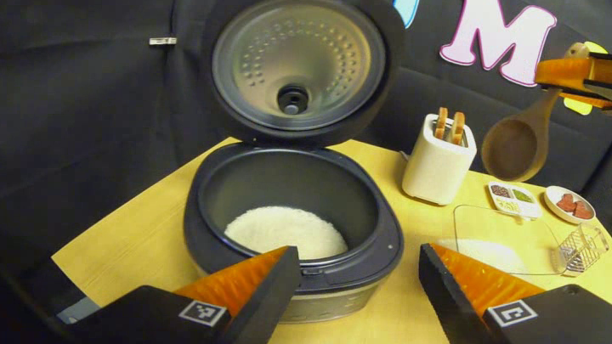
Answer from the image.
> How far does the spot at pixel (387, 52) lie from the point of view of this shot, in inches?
10.5 inches
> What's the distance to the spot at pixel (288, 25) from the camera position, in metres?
0.246 metres
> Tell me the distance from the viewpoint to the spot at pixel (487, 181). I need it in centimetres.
65.9 centimetres
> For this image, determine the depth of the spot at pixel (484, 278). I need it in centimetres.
9.4 centimetres
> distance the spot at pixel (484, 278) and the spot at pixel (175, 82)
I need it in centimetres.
97.7 centimetres
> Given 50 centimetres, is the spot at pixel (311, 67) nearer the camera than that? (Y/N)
Y
